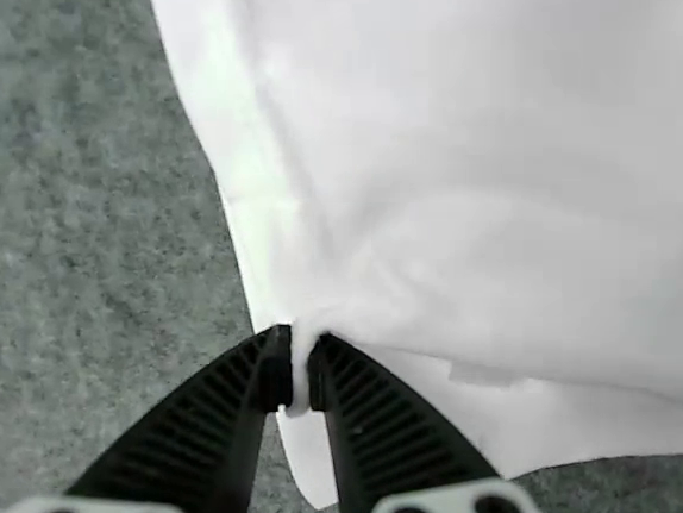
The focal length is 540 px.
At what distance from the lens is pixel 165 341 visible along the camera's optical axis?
0.149 meters

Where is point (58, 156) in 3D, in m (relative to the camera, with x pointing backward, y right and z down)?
(-0.139, -0.074, -0.026)

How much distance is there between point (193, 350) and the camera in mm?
149

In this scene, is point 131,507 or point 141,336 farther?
point 141,336

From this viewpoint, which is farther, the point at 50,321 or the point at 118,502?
the point at 50,321

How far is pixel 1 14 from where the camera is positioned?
0.429 ft

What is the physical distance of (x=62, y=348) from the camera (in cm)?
15.2

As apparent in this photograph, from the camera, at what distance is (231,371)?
11.0 centimetres

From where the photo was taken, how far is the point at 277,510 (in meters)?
0.157

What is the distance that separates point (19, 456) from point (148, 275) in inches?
2.80

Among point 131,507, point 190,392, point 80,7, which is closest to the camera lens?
point 131,507

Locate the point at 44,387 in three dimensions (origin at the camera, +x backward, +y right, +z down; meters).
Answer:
(-0.154, -0.086, 0.038)

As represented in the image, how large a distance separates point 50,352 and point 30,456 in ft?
0.113

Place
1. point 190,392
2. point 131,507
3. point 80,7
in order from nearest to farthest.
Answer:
point 131,507 → point 190,392 → point 80,7

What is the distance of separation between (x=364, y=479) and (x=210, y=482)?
0.079 feet

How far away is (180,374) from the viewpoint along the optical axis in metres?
0.151

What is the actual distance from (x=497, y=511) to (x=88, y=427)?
4.88 inches

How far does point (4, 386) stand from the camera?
0.507 ft

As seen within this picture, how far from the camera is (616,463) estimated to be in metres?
0.149

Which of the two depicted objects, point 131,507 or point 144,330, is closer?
point 131,507

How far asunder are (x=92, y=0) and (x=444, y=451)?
0.424ft

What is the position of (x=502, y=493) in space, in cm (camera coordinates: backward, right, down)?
(-7.9, 2.3, 3.4)

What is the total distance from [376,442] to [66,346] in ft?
0.336
